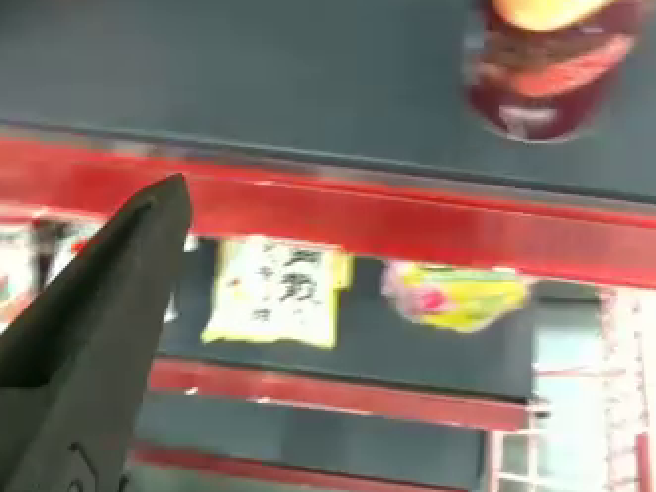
Question: Tell me the distance from the camera to point (417, 207). Roughly is fine.
Answer: The camera sees point (417, 207) at a depth of 27cm.

Question: Tell me the distance from the camera to point (555, 336). Roughly is fine.
Answer: The camera sees point (555, 336) at a depth of 120cm.

Question: Tell me the distance from the camera to point (363, 233). Roughly is fine.
Answer: The camera sees point (363, 233) at a depth of 28cm.

Question: Tell me the distance from the camera to point (536, 185). Roughly is fine.
Answer: The camera sees point (536, 185) at a depth of 26cm.

